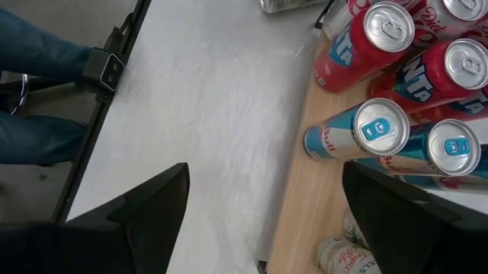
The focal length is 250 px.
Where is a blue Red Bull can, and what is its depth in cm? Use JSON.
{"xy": [363, 133], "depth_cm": 21.3}
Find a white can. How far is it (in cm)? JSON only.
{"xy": [343, 258], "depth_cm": 26.5}
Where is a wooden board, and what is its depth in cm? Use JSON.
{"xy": [314, 205], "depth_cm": 33.0}
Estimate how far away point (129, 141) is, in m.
0.356
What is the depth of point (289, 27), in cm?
40.9
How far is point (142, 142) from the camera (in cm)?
35.8
